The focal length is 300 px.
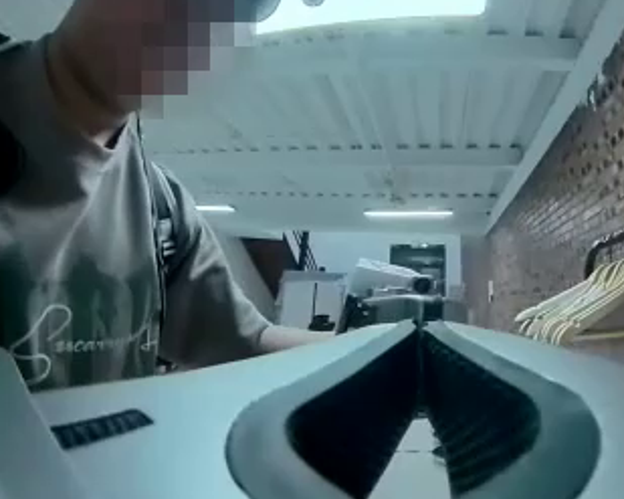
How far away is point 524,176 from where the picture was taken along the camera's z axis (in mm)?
2247

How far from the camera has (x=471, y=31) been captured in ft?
4.267

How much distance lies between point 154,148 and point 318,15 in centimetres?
373.4

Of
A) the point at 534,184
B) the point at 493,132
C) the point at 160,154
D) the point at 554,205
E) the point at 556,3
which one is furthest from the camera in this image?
the point at 160,154

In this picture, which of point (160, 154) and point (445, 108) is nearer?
point (445, 108)

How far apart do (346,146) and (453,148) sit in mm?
1150

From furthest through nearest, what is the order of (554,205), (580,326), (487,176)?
(487,176), (554,205), (580,326)

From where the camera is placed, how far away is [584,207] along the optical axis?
3.888 feet

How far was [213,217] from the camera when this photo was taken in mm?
5784

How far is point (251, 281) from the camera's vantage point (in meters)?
7.259

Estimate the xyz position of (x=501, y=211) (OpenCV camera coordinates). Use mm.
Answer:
(2235, -380, 3158)

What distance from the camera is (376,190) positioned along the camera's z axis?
4329mm

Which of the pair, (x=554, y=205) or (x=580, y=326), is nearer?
(x=580, y=326)

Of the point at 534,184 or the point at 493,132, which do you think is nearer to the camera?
the point at 534,184

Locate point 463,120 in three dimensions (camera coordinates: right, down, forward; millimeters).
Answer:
(1267, -1092, 2224)

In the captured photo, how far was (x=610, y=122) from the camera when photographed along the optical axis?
0.832 m

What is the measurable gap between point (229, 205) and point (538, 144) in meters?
4.419

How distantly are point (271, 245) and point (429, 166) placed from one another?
4.996 meters

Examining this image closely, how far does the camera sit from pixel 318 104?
8.030ft

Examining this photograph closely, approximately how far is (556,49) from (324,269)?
5.924 metres

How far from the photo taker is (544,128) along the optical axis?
1631 mm

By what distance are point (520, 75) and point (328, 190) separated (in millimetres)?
3297

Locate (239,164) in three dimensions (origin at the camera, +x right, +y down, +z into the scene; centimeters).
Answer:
(-92.8, -100.7, 381.7)
